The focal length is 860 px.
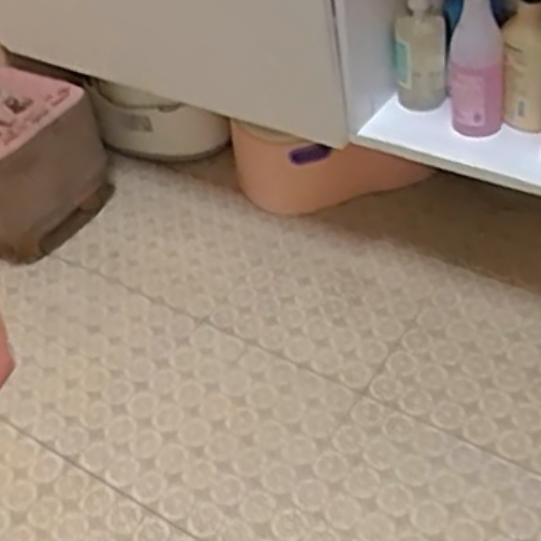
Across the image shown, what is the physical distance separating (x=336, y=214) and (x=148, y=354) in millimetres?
477

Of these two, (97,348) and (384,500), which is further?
(97,348)

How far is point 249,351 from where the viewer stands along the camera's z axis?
1383 mm

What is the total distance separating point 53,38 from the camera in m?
1.509

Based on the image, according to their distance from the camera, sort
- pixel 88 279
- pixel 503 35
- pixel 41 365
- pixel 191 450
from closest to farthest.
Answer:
pixel 503 35 → pixel 191 450 → pixel 41 365 → pixel 88 279

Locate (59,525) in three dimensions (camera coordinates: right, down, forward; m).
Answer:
(-0.288, 0.347, 1.208)

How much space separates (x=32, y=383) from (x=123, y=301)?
22.3 centimetres

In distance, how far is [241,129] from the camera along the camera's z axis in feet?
5.278

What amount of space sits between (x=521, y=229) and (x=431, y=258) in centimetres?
15.9

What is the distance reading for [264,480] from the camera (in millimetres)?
1213

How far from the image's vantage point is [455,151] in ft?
3.894

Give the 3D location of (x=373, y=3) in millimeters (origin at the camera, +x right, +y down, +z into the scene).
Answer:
(143, -373, 1174)

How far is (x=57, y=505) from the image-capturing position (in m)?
1.236

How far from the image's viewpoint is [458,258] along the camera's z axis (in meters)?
1.471

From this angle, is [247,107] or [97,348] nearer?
[247,107]

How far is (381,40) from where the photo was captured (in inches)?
48.20

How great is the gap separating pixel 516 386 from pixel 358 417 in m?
0.237

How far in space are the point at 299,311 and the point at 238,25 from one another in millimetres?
478

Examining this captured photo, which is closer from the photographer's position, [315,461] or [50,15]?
[315,461]

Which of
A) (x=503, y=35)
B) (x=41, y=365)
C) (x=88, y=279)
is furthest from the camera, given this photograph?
(x=88, y=279)

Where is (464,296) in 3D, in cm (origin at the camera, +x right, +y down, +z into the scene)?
(31.5, 4.2, 139.3)

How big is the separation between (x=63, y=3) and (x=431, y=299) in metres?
0.780

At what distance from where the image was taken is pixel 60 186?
161.9 cm
